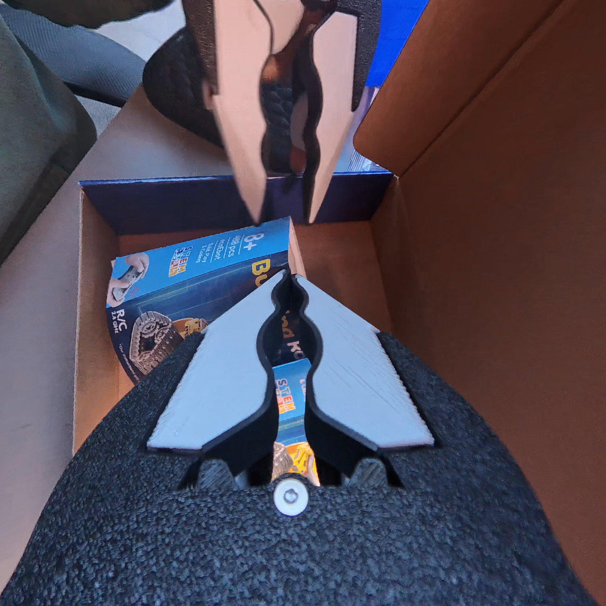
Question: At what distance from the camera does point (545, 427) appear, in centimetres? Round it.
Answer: 14cm

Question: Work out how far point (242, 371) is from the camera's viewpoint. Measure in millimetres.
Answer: 81mm

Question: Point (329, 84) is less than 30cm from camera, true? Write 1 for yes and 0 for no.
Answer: 1

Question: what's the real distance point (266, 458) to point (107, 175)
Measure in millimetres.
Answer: 266mm

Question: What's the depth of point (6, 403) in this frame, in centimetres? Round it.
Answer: 20cm

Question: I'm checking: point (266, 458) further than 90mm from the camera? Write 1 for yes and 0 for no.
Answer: 1

